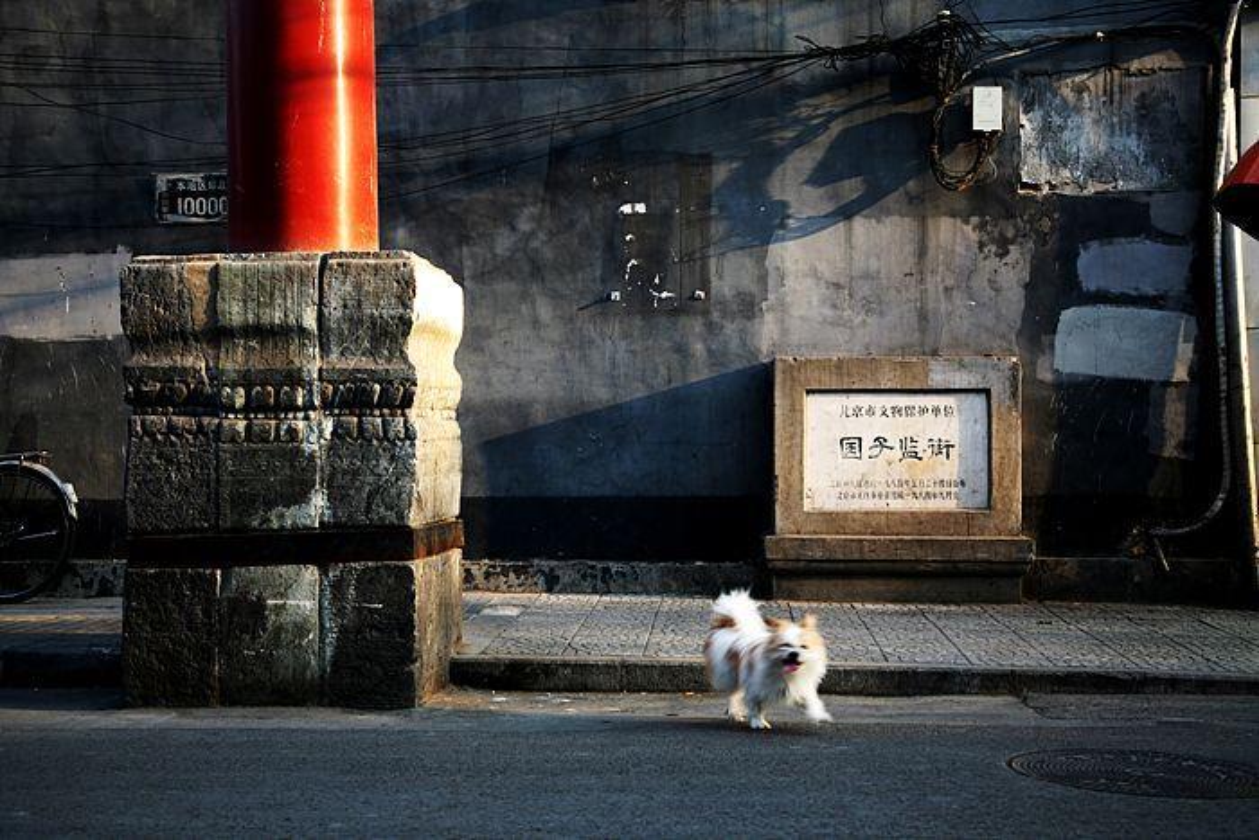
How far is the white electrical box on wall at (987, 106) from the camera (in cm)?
1185.2
